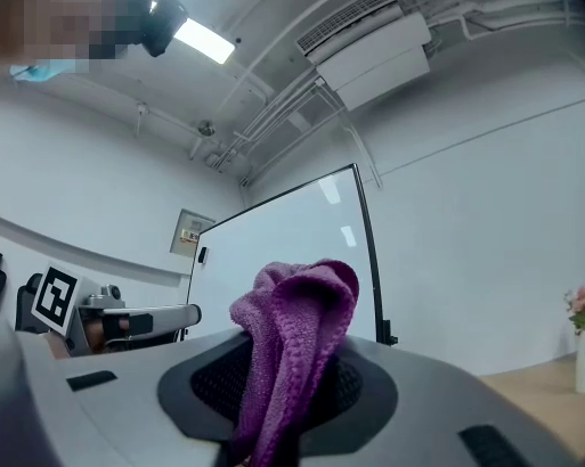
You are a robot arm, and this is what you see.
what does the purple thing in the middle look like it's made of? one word Fabric
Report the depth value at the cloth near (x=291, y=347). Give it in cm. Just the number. 6.2
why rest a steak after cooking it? Resting lets the juices settle back into the meat so fewer run out when you cut it.
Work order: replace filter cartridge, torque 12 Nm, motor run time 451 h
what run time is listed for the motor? 451 h
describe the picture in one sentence A purple cloth is bunched up in front of the camera, with a whiteboard, white walls, and a ceiling with pipes and an air-conditioning unit behind it.
